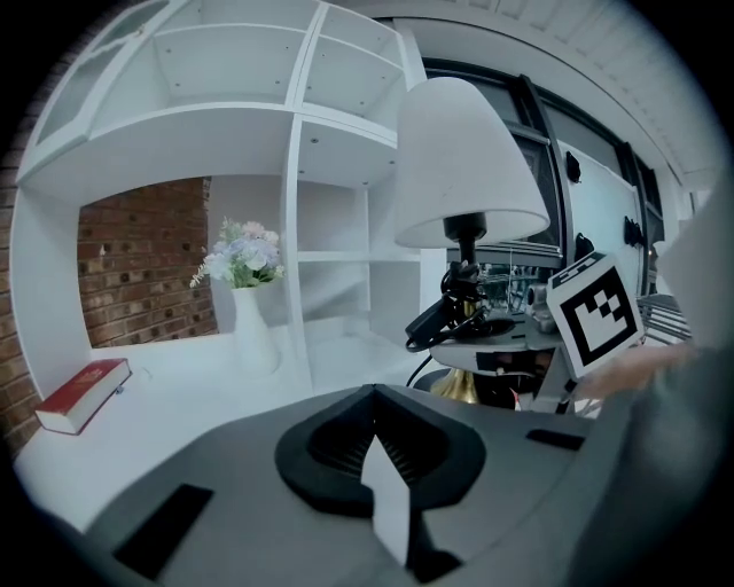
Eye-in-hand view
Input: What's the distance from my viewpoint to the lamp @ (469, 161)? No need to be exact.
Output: 9 cm
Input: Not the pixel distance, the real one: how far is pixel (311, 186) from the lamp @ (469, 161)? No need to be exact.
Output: 48 cm
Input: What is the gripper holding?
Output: nothing clearly visible
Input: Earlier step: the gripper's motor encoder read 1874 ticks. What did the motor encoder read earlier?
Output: 1874 ticks
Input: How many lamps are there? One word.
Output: One
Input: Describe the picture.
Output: A fisheye wrist view shows a white shelving unit and desk with a vase of flowers and a red book, beside a lamp and a cube with a black-and-white marker.
